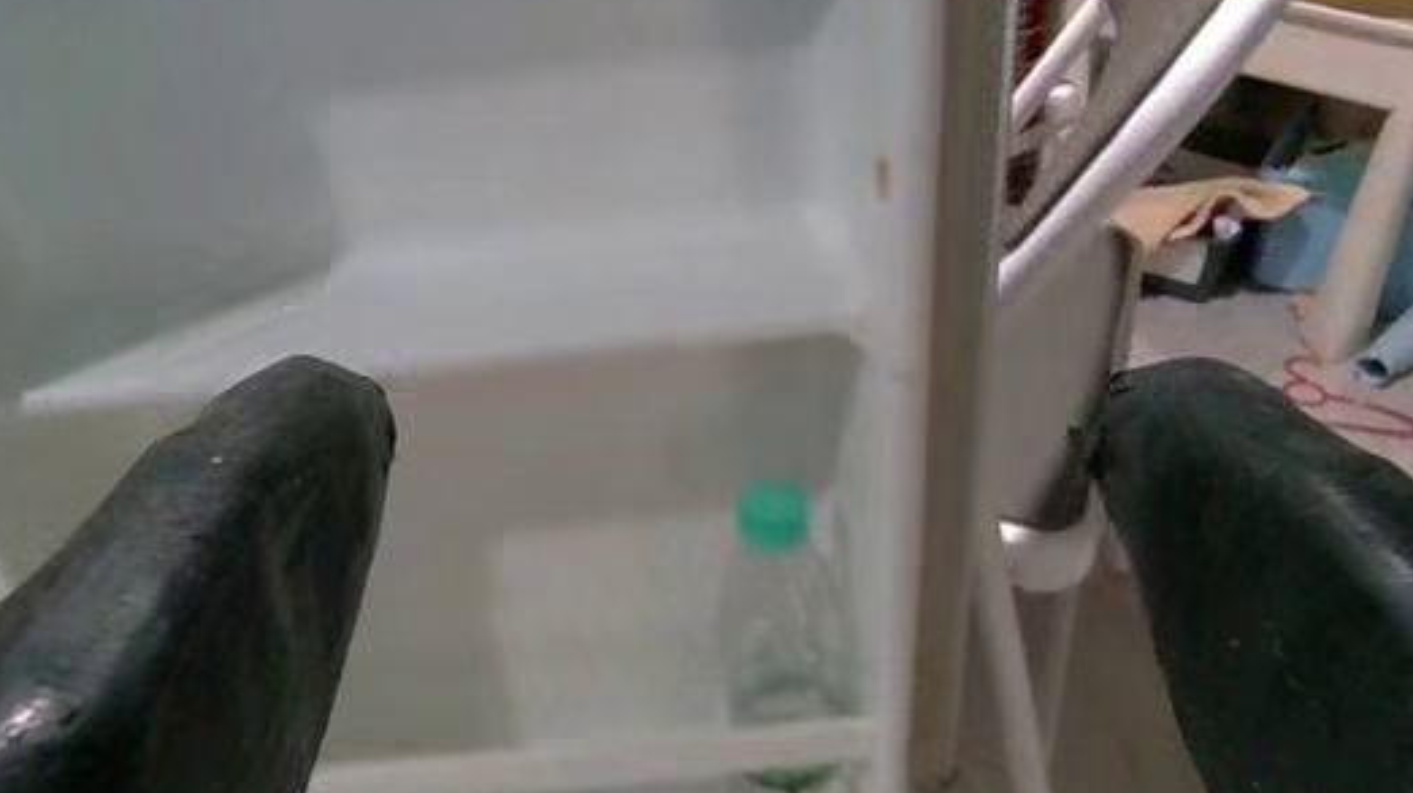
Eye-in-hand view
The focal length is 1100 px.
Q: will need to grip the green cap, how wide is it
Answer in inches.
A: Approximately 1.2 inches
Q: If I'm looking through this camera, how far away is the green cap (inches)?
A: Approximately 19.4 inches
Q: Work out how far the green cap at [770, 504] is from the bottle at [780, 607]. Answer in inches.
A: Approximately 3.7 inches
